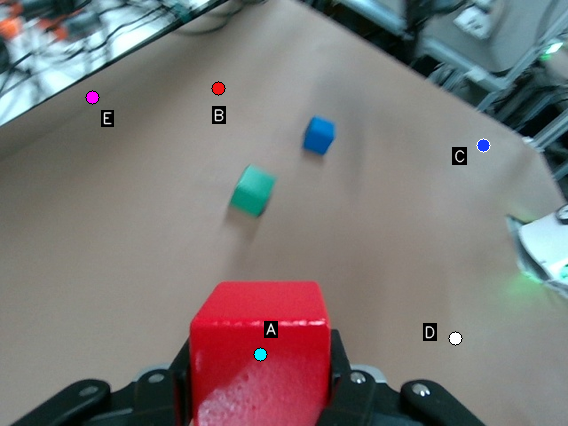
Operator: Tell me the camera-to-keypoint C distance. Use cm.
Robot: 111.8 cm
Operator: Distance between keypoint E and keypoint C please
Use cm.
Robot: 111.5 cm
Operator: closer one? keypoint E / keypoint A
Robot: keypoint A
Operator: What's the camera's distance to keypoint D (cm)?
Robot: 54.9 cm
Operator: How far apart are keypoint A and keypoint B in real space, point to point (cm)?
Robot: 67.9 cm
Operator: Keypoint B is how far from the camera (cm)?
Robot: 71.1 cm
